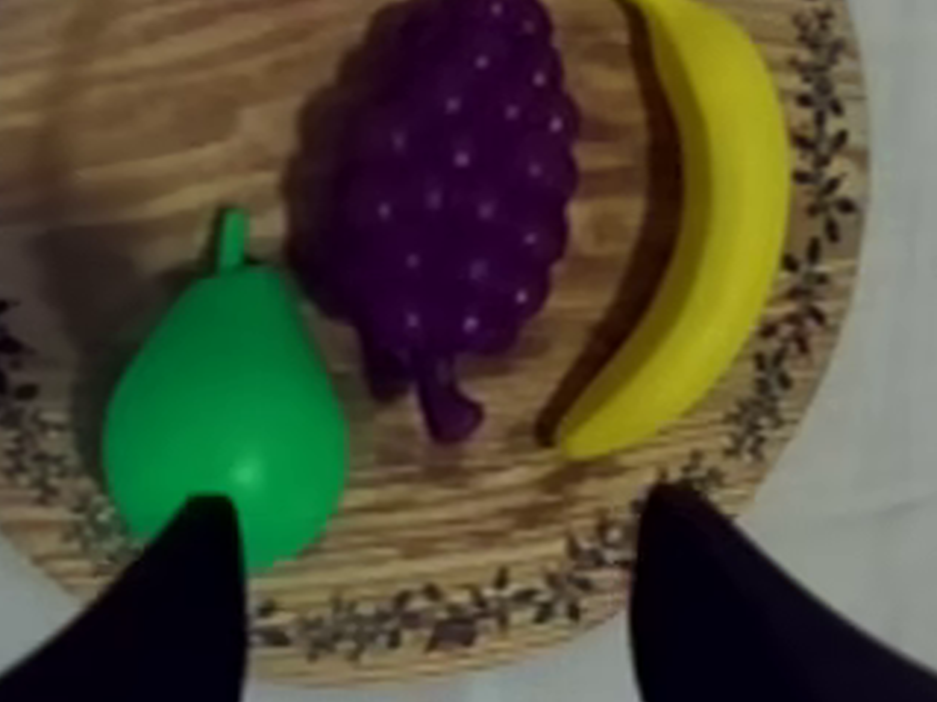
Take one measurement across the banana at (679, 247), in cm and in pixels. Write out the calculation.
True size ≈ 13.7 cm
Endpoints: (662, 426), (703, 3)
Size in pixels = √((703 - 662)² + (426 - 3)²) = 425 px
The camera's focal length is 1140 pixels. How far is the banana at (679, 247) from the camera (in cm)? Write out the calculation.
Depth = focal length · true size / size in pixels = 1140 · 13.7 / 425 = 36.7 cm
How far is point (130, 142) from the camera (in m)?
0.320
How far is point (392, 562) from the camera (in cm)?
36.5
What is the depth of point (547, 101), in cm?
31.2
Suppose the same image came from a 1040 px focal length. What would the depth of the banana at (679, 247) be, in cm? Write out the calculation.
Depth = focal length · true size / size in pixels = 1040 · 13.7 / 425 = 33.5 cm
